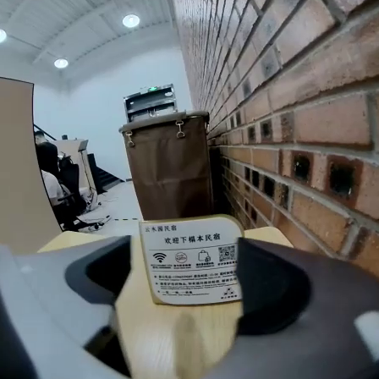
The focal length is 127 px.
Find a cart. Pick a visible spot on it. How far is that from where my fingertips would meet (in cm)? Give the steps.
Where the fingertips would meet: pixel (175, 234), depth ≈ 10.7 cm
Cart: pixel (166, 165), depth ≈ 52.7 cm
Forward = object depth − fingertip depth = 52.7 − 10.7 = 42.0 cm
Right of the fingertips ≈ -6.3 cm
Down from the fingertips ≈ -9.5 cm
Straight-line distance = √(forward² + right² + down²) = √(42.0² + (-6.3)² + (-9.5)²) = 43.5 cm
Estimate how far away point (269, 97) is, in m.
0.19
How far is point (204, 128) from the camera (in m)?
0.50
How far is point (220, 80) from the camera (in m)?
0.46
